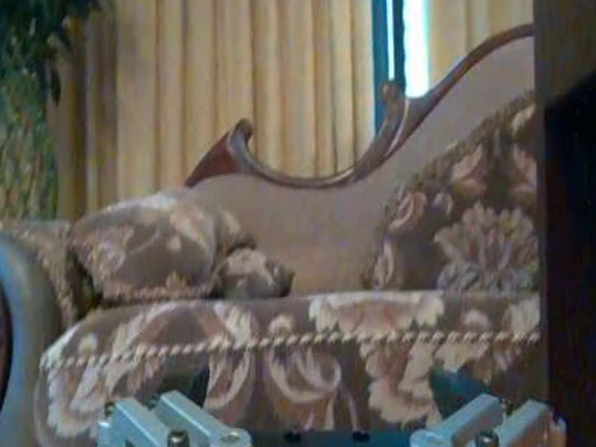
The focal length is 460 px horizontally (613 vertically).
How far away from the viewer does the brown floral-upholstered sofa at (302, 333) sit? 80 cm.
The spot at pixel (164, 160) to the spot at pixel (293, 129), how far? 75 cm.
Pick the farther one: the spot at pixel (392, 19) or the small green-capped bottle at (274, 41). No small green-capped bottle visible.
